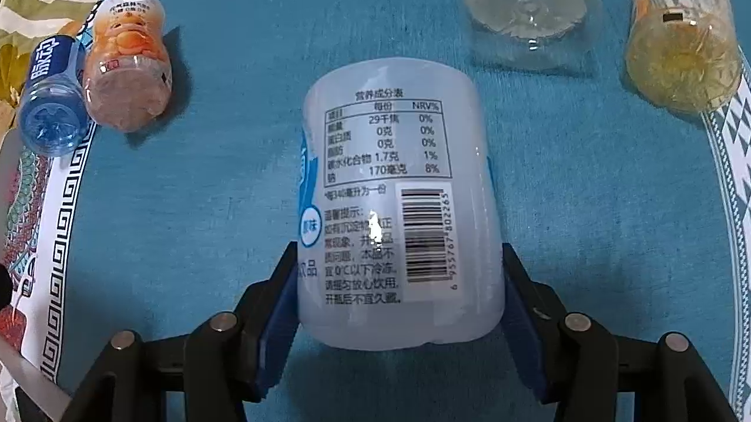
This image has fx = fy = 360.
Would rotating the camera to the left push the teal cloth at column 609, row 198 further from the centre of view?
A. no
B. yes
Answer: B
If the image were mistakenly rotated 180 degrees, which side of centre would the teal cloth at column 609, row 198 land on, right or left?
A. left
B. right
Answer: A
